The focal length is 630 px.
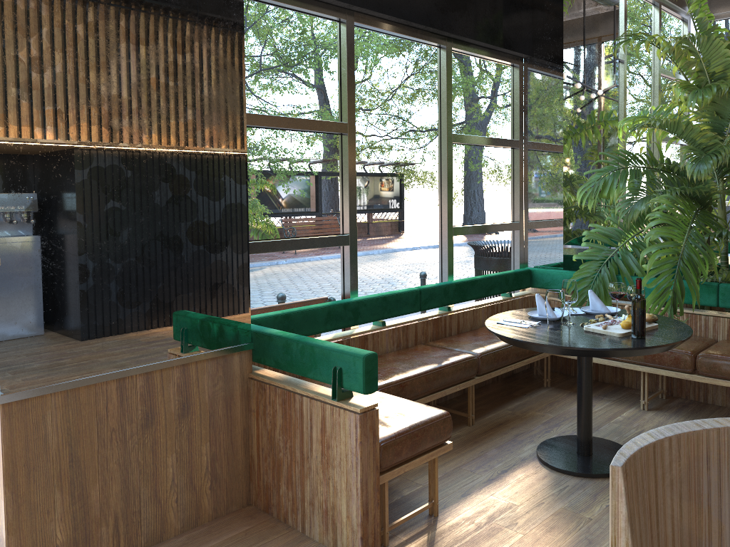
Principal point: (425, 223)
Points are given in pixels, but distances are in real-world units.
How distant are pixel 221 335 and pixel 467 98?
281 cm

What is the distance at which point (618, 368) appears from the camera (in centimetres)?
483

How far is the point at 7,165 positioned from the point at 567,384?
3954mm

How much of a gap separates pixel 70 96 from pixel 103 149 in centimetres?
23

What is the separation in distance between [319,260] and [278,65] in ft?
3.85

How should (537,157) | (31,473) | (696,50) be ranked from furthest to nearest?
1. (537,157)
2. (696,50)
3. (31,473)

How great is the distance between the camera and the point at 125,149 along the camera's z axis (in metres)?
2.56

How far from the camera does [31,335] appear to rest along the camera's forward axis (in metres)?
2.32

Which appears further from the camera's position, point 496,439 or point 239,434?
point 496,439

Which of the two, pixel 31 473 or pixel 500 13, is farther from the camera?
pixel 500 13

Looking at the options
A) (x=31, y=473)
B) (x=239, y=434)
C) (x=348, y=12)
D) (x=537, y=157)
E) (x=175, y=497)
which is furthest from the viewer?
(x=537, y=157)

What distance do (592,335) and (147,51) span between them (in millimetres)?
2447

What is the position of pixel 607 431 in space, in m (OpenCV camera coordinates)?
(1.12, 1.29, 3.90)

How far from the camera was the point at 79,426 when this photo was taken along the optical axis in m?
2.45

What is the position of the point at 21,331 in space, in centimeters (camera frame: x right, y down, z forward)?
(-147, 39, 230)

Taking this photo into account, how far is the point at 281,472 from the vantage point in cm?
286

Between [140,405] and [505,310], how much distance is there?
3.03 m

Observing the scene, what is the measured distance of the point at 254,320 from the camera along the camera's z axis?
331 cm

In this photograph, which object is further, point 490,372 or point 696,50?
point 696,50

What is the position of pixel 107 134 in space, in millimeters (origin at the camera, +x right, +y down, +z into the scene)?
(-1260, -351, 2505)

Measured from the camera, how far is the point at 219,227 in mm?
2883

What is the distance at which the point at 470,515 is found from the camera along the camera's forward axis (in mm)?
2908

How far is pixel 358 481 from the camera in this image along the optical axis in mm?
2509
